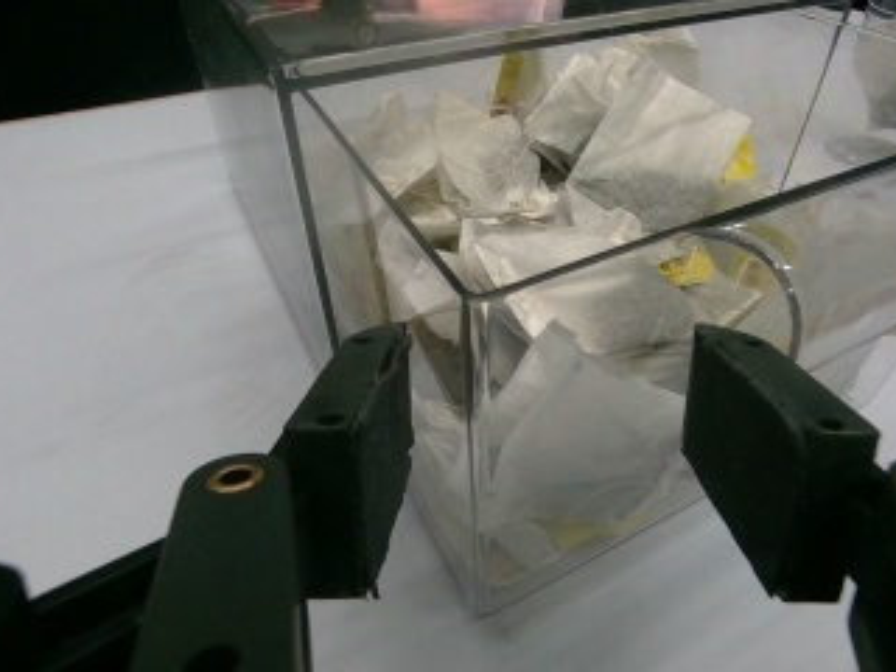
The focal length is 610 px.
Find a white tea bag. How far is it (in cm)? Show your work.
Location: (656, 158)
Opposite edges: (603, 122), (716, 184)
Size in the image = √((716 − 603)² + (184 − 122)²) = 129 px
Real size ≈ 3.7 cm
Distance from the camera = focal length × real size ÷ size in the image = 610 × 3.7 ÷ 129 = 17.5 cm
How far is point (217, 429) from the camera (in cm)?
19.0
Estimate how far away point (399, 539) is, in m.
0.16
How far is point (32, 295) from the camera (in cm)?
23.5
